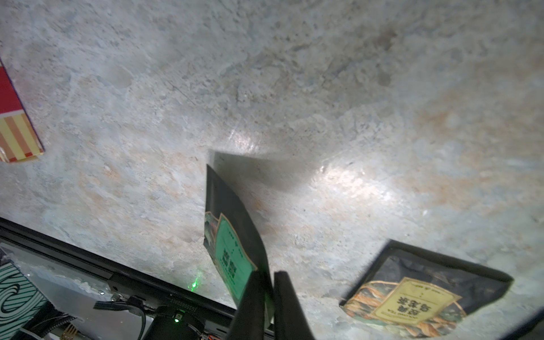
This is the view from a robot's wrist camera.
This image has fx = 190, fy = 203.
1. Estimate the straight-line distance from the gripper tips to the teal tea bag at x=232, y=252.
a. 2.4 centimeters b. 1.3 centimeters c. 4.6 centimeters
a
